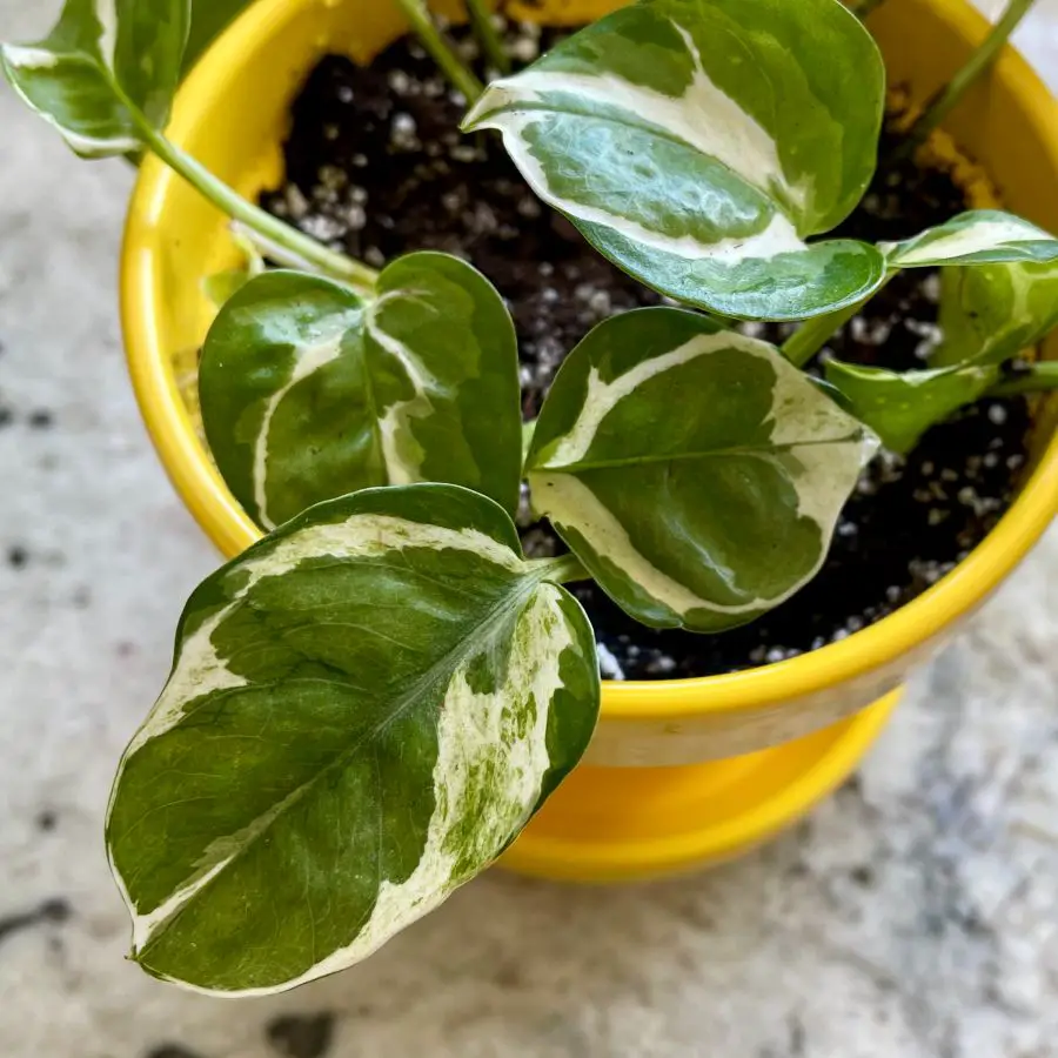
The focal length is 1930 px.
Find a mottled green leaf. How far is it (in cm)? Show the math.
Location: (347, 738)
Endpoints: (146, 968), (516, 534)
Apparent size = √((516 − 146)² + (968 − 534)²) = 570 px
Actual size ≈ 7.5 cm
Depth = focal length × actual size / apparent size = 1930 × 7.5 / 570 = 25.4 cm
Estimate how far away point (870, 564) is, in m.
0.350
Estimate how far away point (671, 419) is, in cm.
28.4
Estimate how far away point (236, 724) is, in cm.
25.2
